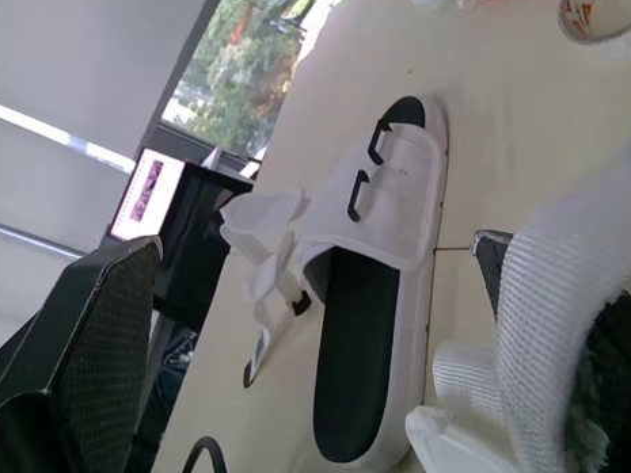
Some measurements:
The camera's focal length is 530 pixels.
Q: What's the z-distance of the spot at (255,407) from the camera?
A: approximately 47.6 centimetres
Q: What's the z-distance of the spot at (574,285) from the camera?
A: approximately 7.0 centimetres
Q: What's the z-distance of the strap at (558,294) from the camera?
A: approximately 7.1 centimetres
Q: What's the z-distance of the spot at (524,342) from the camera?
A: approximately 7.6 centimetres
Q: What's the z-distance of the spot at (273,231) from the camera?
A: approximately 39.8 centimetres
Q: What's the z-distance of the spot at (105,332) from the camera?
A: approximately 7.3 centimetres
